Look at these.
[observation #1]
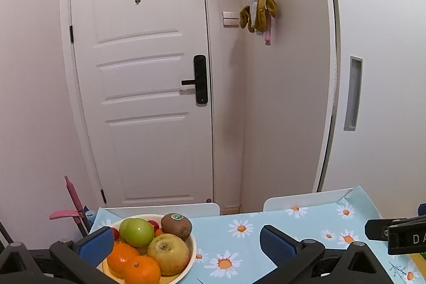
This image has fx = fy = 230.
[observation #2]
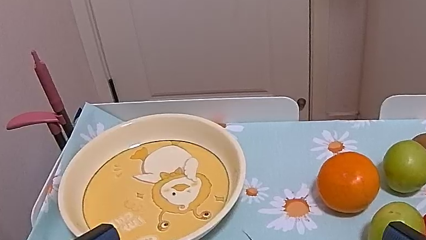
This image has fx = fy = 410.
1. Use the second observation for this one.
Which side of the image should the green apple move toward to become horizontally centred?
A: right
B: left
B
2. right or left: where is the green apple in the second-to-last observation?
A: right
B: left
B
